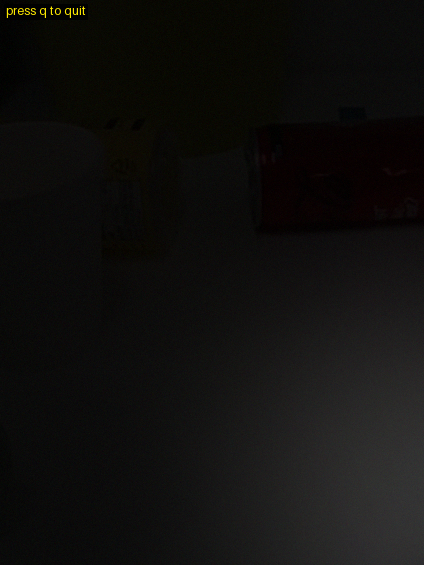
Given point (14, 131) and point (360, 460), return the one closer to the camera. point (360, 460)
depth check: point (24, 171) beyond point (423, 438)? Yes.
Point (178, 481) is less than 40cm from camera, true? Yes.
